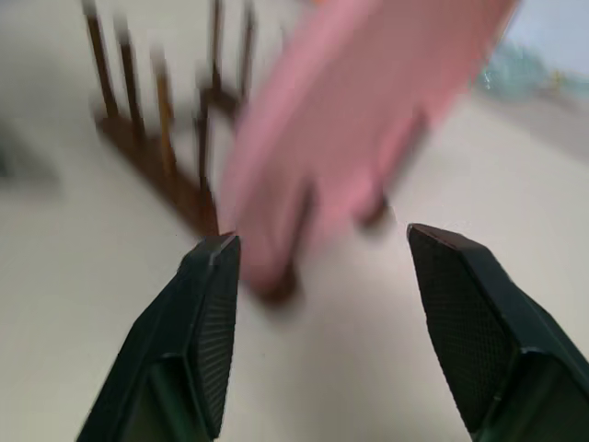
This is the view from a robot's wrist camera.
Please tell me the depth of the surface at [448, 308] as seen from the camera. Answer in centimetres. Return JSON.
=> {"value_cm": 8}
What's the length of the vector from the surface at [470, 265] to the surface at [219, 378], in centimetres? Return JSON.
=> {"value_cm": 6}
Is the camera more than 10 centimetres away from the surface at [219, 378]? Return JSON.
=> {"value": false}
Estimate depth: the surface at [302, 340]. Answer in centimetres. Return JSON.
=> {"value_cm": 22}
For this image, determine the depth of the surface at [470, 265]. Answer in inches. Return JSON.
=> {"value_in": 3}
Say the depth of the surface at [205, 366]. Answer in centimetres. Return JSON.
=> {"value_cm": 7}
